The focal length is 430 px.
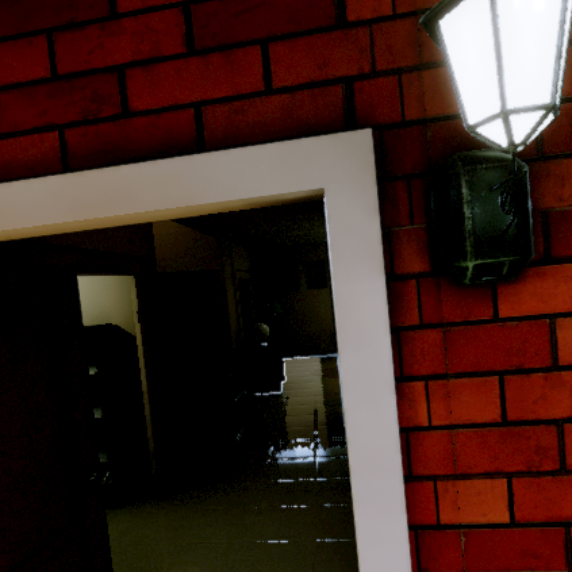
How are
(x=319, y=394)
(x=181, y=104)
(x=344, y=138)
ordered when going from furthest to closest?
(x=319, y=394) → (x=181, y=104) → (x=344, y=138)

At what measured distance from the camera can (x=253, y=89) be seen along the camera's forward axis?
1.11 m

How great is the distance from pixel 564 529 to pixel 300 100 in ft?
4.03

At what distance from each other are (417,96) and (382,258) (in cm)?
40

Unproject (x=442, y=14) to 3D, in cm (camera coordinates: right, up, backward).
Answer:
(29, 51, -85)

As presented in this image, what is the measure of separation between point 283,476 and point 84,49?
4001mm

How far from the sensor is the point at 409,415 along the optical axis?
1.09 m

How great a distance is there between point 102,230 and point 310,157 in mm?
2580

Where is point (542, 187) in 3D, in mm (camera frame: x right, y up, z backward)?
(596, 228, -1062)

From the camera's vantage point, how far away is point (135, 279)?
13.0ft

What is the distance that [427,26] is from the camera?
888 millimetres

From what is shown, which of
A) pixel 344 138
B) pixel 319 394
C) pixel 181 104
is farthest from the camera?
pixel 319 394

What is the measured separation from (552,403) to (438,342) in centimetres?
30

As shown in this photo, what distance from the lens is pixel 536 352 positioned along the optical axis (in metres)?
1.07

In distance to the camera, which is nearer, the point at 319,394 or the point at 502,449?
the point at 502,449

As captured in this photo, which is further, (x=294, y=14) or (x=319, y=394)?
(x=319, y=394)

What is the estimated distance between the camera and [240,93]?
111cm

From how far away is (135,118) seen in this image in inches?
44.6

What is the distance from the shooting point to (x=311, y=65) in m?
1.10

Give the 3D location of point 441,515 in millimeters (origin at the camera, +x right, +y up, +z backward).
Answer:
(387, -579, -1085)

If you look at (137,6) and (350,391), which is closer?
(350,391)

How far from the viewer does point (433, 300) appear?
42.6 inches

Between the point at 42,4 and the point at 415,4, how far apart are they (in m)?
0.96
